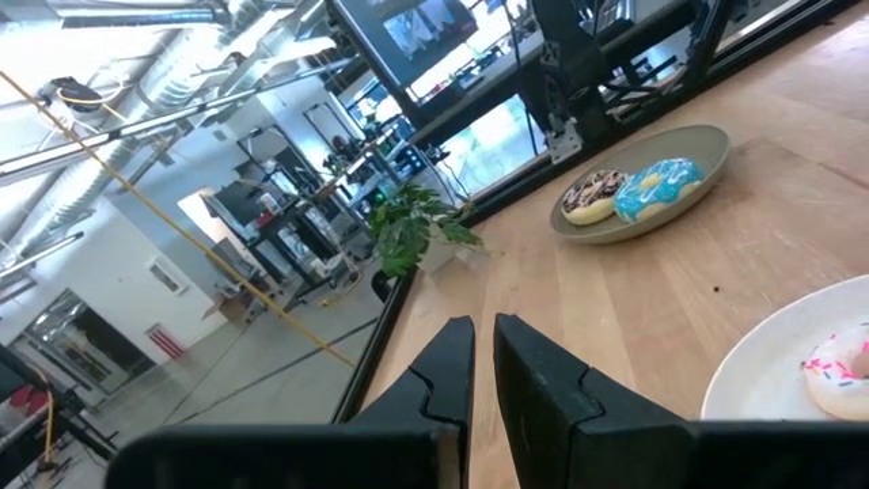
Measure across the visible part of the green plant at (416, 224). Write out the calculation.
Actual size ≈ 12.6 cm
Opposite edges: (378, 240), (456, 209)
Apparent size = √((456 - 378)² + (240 - 209)²) = 84 px
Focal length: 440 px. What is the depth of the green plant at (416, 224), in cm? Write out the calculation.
Depth = focal length · actual size / apparent size = 440 · 12.6 / 84 = 66.0 cm
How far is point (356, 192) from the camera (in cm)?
386.8
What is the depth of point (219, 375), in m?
3.734
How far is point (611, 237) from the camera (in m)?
0.415
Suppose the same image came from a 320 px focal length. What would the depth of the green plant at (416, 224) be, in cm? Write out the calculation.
Depth = focal length · actual size / apparent size = 320 · 12.6 / 84 = 48.0 cm
